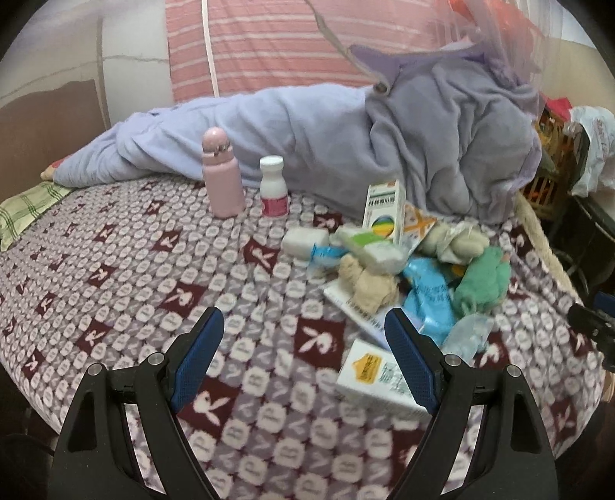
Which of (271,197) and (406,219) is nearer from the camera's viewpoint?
(406,219)

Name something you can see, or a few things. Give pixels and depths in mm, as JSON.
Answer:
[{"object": "yellow label", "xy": [367, 367], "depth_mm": 172}, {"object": "white medicine box", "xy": [385, 210], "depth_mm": 298}, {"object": "blue wrapper", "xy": [431, 293], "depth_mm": 259}]

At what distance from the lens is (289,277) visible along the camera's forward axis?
31.1 centimetres

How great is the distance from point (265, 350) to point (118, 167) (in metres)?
0.790

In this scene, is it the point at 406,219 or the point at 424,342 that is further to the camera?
the point at 406,219

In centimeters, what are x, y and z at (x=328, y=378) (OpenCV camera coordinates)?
(2.0, 11.9, 19.8)

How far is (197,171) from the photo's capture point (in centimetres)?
52.0

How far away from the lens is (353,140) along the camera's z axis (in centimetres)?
33.9

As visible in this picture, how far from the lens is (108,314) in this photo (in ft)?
0.775

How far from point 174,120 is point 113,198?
299mm

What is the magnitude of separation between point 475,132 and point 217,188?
448mm

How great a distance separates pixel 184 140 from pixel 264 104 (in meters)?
0.236

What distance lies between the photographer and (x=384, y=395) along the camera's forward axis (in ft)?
0.492

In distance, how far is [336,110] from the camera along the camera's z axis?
35.5 cm

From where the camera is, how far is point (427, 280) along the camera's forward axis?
0.908 feet

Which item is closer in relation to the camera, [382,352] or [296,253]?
[382,352]

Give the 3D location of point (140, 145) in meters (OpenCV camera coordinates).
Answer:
(-0.482, -0.303, 0.518)

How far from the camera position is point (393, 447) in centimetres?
13.6
